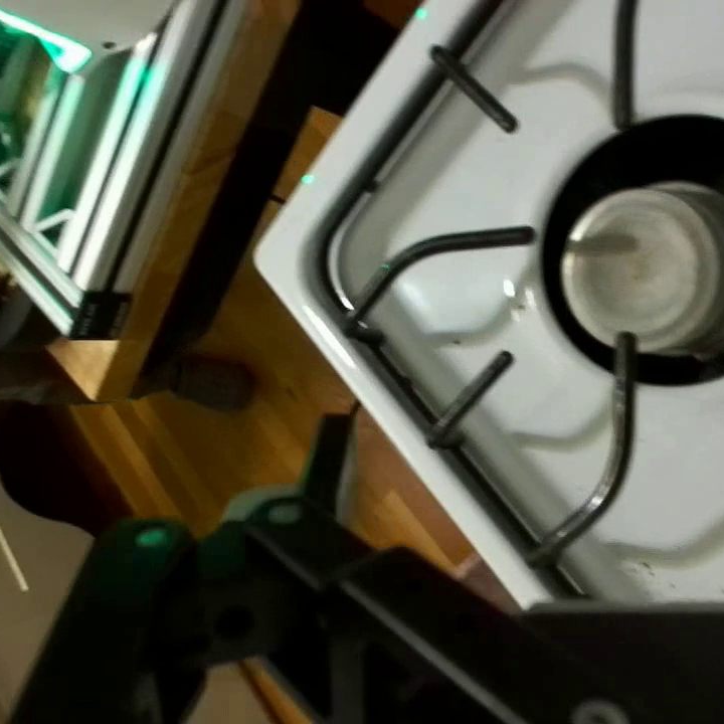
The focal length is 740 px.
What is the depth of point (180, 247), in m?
0.533
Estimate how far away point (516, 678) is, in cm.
7.4
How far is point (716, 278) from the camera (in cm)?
25.8
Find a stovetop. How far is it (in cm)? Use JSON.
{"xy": [489, 139], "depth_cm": 32.0}
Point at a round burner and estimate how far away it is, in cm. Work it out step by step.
Position in the image: (654, 278)
Edges: (679, 117), (679, 384)
Size in pixels = 384 − 117 = 267 px
Real size ≈ 10.2 cm
Depth = focal length × real size / size in pixels = 740 × 10.2 / 267 = 28.3 cm
